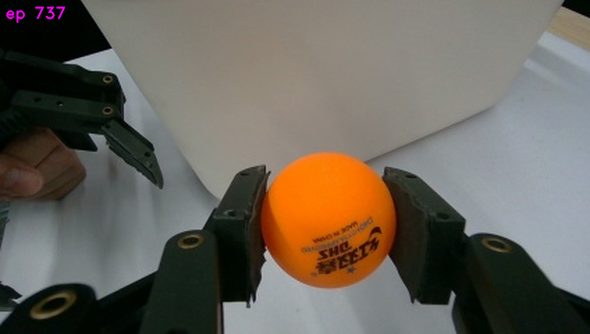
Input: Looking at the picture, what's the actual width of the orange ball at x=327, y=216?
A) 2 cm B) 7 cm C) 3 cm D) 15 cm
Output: C
